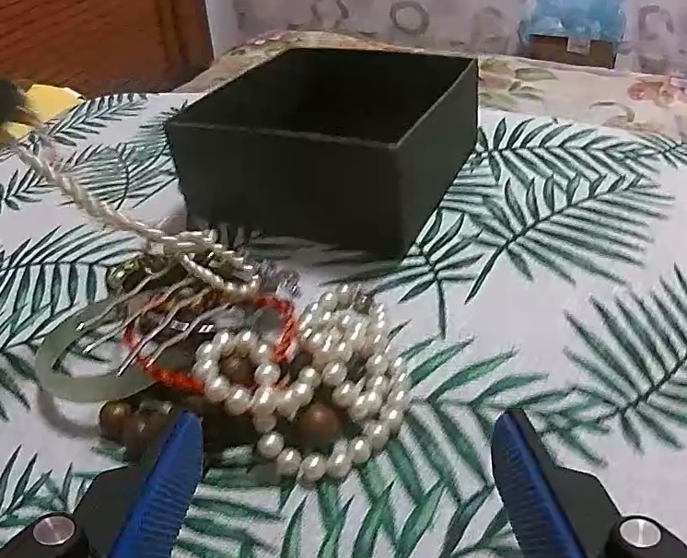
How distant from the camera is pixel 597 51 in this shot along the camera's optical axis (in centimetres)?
165.6

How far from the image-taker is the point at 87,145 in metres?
0.42

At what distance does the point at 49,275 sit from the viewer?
27.9 cm

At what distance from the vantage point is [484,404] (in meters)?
0.19

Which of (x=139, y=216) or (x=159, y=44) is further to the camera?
(x=159, y=44)

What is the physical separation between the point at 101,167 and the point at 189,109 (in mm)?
133

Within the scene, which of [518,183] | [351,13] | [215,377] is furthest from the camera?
[351,13]

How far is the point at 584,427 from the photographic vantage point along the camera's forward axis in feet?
0.58

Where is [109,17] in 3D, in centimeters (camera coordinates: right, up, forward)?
(-53.8, 59.8, 112.5)

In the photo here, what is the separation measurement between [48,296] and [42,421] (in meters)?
0.09

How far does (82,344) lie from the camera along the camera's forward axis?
23.4 centimetres

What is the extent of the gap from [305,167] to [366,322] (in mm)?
74

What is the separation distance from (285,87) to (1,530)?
0.987 feet

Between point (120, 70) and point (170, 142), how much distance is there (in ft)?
3.64

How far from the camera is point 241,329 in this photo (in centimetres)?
18.8

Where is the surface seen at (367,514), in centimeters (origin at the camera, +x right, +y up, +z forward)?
(0.7, -7.1, 16.2)

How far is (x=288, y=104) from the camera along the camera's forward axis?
36.1 cm

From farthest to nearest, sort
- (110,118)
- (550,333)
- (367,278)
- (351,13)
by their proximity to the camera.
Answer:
(351,13) > (110,118) > (367,278) > (550,333)

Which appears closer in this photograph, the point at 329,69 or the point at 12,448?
the point at 12,448

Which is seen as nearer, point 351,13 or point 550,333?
point 550,333

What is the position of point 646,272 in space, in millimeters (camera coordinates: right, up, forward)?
(138, 3, 233)

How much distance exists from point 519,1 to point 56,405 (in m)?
2.11

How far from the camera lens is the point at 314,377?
0.18 m
